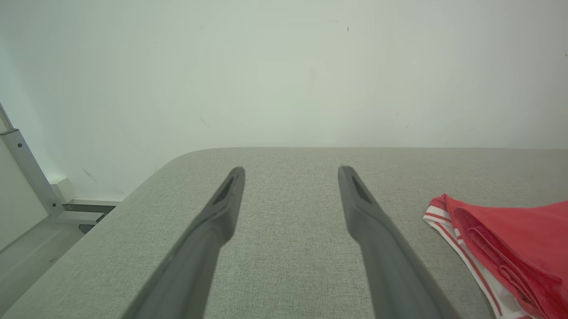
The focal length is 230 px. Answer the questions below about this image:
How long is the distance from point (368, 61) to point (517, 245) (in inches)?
19.67

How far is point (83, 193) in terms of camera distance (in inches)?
32.71

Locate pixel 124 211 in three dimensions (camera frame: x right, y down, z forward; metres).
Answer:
(-0.244, 0.080, 0.344)

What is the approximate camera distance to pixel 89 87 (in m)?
0.67

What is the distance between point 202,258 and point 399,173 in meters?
0.37

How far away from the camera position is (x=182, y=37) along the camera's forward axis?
1.944 ft

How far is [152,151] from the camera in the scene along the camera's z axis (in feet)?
2.40

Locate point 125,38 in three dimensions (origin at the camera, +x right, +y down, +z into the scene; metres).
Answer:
(-0.421, -0.324, 0.606)

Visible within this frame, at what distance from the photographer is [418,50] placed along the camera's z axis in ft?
1.82

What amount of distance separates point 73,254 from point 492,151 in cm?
72.9

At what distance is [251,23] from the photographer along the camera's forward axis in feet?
1.86

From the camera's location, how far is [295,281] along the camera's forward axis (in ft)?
0.71

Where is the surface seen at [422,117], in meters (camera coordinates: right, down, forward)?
(0.379, -0.116, 0.617)

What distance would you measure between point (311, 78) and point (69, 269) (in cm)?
58.5

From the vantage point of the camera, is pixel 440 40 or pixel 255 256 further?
pixel 440 40

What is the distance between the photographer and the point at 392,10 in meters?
0.53

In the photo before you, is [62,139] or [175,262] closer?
[175,262]

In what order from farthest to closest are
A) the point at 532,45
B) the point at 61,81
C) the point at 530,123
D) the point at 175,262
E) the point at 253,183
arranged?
1. the point at 61,81
2. the point at 530,123
3. the point at 532,45
4. the point at 253,183
5. the point at 175,262

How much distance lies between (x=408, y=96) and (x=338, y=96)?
0.19 m

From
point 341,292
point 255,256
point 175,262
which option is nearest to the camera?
point 175,262

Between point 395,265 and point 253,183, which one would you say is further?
point 253,183

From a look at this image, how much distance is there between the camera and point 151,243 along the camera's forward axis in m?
0.27

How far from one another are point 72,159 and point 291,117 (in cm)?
77.4
